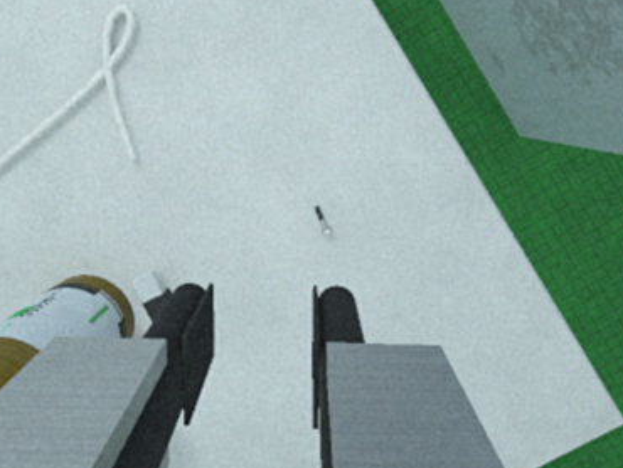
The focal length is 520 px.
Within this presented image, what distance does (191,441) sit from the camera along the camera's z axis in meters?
0.360

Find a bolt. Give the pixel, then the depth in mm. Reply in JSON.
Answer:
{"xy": [322, 221], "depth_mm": 314}

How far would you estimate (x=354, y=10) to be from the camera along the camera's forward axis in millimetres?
288

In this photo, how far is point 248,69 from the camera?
29.7cm

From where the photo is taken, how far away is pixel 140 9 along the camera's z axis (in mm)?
290

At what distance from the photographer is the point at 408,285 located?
0.329 meters

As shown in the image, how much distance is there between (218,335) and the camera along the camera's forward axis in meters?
0.340

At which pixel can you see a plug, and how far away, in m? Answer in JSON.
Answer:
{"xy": [152, 293], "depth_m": 0.321}

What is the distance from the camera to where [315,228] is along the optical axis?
12.63 inches
